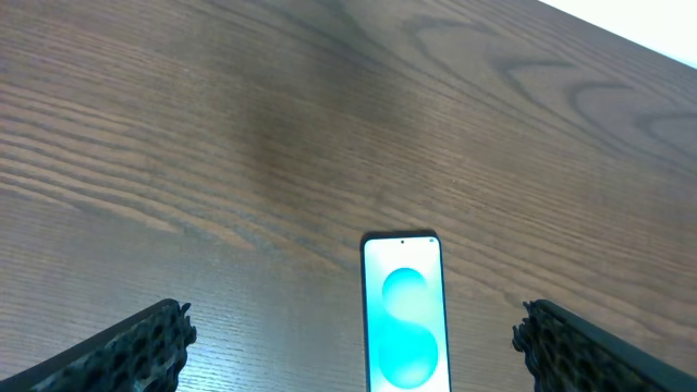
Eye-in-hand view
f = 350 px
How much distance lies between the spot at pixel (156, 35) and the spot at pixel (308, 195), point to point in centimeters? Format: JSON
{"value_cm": 19.0}
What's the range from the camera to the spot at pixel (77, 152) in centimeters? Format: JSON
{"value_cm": 27.3}
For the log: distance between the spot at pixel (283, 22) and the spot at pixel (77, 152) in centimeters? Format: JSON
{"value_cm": 20.7}
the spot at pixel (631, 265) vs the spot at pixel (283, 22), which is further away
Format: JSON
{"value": "spot at pixel (631, 265)"}
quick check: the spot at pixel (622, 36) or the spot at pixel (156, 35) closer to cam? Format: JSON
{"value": "spot at pixel (156, 35)"}
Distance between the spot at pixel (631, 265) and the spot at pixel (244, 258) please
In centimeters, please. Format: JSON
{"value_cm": 41.3}
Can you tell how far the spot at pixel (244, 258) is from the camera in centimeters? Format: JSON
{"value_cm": 29.2}
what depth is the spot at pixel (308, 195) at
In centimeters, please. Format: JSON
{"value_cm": 31.3}
